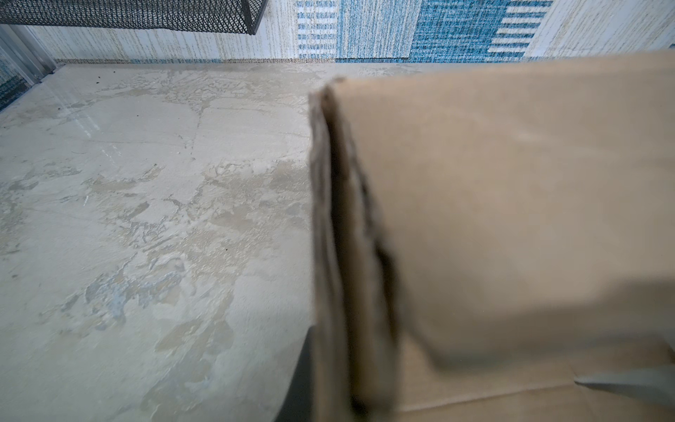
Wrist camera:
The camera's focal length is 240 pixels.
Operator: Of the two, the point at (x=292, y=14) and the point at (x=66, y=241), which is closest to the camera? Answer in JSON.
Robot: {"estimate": "point at (x=66, y=241)"}
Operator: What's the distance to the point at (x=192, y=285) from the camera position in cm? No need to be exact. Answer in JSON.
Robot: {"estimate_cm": 18}
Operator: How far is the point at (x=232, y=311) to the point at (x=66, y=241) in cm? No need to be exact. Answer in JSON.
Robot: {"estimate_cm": 16}
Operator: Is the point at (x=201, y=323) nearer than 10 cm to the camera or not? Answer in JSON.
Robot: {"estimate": false}
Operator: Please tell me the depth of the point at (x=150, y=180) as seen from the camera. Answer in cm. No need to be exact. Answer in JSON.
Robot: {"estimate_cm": 24}
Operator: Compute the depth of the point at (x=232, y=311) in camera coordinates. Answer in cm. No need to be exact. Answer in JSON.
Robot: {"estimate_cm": 17}
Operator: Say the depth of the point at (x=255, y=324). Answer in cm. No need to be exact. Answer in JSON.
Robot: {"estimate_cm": 16}
